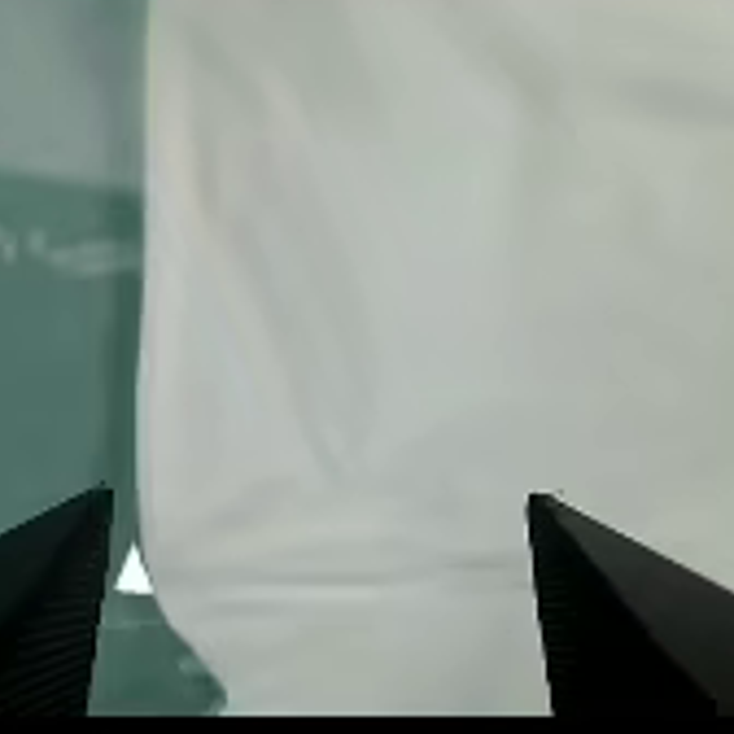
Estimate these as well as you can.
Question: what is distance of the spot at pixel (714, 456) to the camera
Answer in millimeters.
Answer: 386 millimeters

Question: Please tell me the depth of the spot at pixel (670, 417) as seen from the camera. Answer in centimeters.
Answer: 36.5 centimeters

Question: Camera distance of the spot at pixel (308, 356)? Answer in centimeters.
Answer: 28.3 centimeters

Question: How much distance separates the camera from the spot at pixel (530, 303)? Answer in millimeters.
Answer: 313 millimeters

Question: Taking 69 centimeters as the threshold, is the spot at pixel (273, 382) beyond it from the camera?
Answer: no

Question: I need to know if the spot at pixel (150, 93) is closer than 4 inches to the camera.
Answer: no

